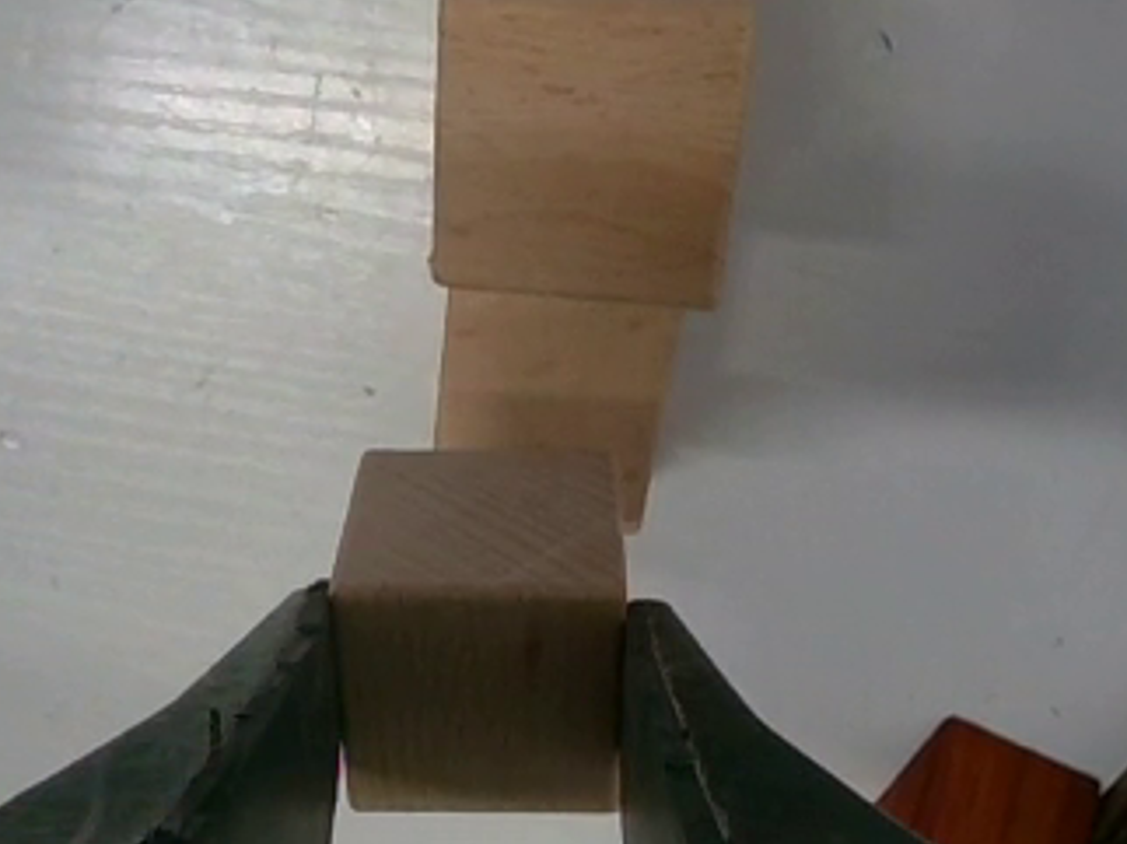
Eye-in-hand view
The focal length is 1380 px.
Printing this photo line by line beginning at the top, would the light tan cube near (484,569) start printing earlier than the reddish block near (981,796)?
yes
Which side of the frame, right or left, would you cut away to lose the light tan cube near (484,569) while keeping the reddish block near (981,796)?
left
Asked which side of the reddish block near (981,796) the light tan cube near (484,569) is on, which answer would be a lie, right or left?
right
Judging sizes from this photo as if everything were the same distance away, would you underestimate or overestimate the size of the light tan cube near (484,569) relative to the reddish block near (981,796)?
overestimate
